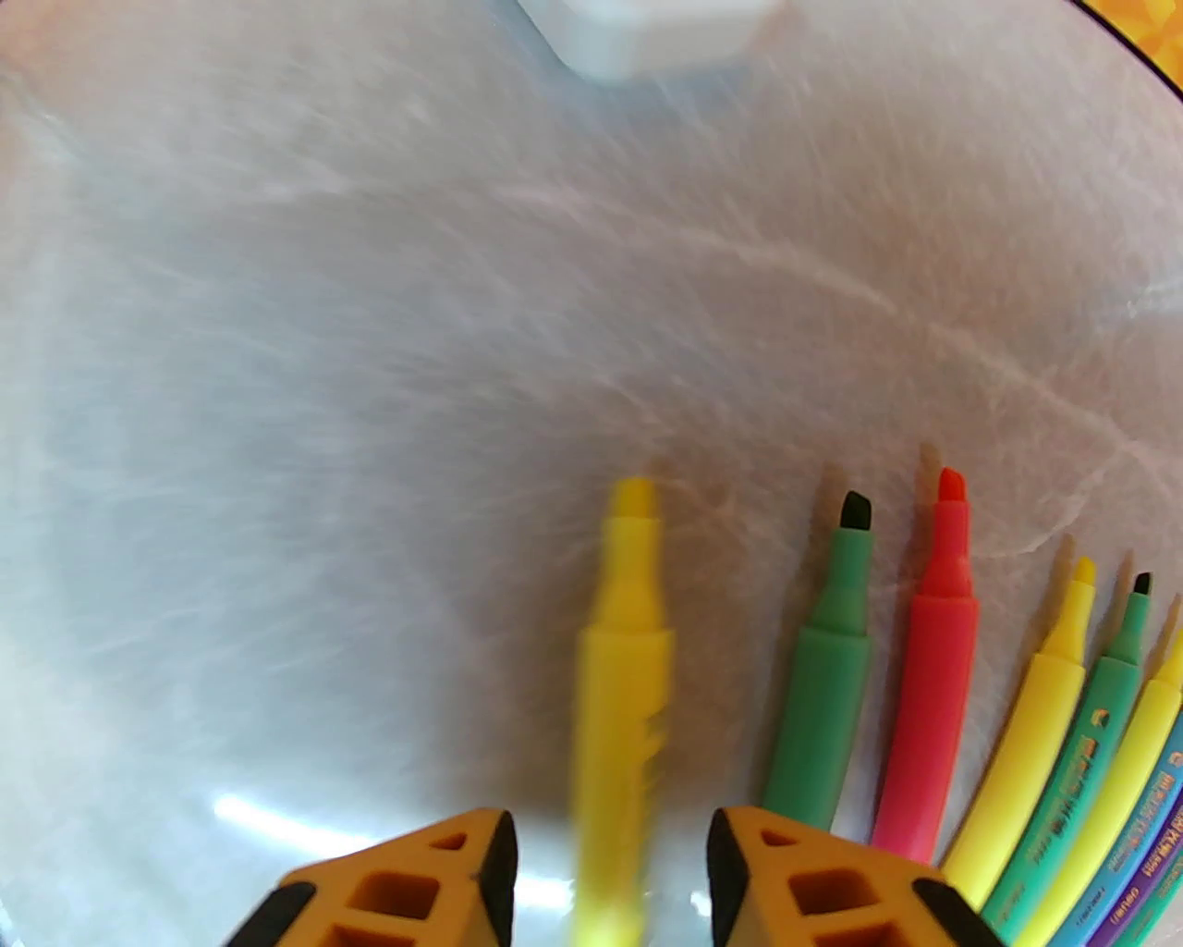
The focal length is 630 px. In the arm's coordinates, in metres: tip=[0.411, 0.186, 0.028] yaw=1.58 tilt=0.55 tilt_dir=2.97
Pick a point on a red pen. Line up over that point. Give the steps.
Red pen: at (943, 633)
Going straight down, the gripper lands at: (602, 792)
Error right in the picture ≈ 0.068 m
Error up in the picture ≈ 0.024 m
Picture right, in the arm's axes = (cos(yaw), sin(yaw)) = (cos(1.58), sin(1.58)) = (-0.009, 1.000)
Picture up, in the arm's axes = (-sin(yaw), cos(yaw)) = (-1.000, -0.009)
Move = error right × picture right + error up × picture up = 0.068 × (-0.009, 1.000) + 0.024 × (-1.000, -0.009) = (-0.025, 0.068) m
New position = tip + move = (0.411, 0.186) + (-0.025, 0.068) = (0.386, 0.254) m
Distance to move = √((-0.025)² + 0.068²) = 0.072 m
Already lined up (within 0.02 m)? 0.072 ≥ 0.02, so no
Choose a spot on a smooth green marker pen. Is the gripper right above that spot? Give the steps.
Smooth green marker pen: at (815, 741)
Going straight down, the gripper lands at: (602, 792)
Error right in the picture ≈ 0.040 m
Error up in the picture ≈ 0.007 m
Picture right, in the arm's axes = (cos(yaw), sin(yaw)) = (cos(1.58), sin(1.58)) = (-0.009, 1.000)
Picture up, in the arm's axes = (-sin(yaw), cos(yaw)) = (-1.000, -0.009)
Move = error right × picture right + error up × picture up = 0.040 × (-0.009, 1.000) + 0.007 × (-1.000, -0.009) = (-0.007, 0.040) m
New position = tip + move = (0.411, 0.186) + (-0.007, 0.040) = (0.404, 0.226) m
Distance to move = √((-0.007)² + 0.040²) = 0.041 m
Lined up (within 0.02 m)? 0.041 ≥ 0.02, so no
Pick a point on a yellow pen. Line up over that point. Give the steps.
Yellow pen: at (626, 649)
Going straight down, the gripper lands at: (602, 792)
Error right in the picture ≈ 0.004 m
Error up in the picture ≈ 0.026 m
Picture right, in the arm's axes = (cos(yaw), sin(yaw)) = (cos(1.58), sin(1.58)) = (-0.009, 1.000)
Picture up, in the arm's axes = (-sin(yaw), cos(yaw)) = (-1.000, -0.009)
Move = error right × picture right + error up × picture up = 0.004 × (-0.009, 1.000) + 0.026 × (-1.000, -0.009) = (-0.026, 0.004) m
New position = tip + move = (0.411, 0.186) + (-0.026, 0.004) = (0.385, 0.190) m
Distance to move = √((-0.026)² + 0.004²) = 0.026 m
Already lined up (within 0.02 m)? 0.026 ≥ 0.02, so no
